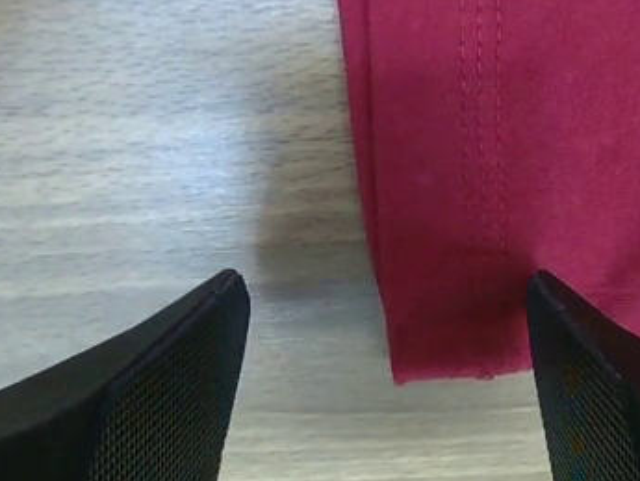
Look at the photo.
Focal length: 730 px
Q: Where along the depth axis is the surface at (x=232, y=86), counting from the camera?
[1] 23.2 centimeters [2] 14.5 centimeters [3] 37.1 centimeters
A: 2
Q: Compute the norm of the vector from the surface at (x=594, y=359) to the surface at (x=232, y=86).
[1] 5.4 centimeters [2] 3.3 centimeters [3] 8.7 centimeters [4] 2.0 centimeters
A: 3
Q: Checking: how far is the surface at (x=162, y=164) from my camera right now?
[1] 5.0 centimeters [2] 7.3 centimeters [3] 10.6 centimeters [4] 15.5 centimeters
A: 4
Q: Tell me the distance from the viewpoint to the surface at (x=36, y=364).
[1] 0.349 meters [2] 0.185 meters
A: 2
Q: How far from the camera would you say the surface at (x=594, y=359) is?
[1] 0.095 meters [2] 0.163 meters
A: 1
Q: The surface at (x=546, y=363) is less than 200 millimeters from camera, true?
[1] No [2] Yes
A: 2
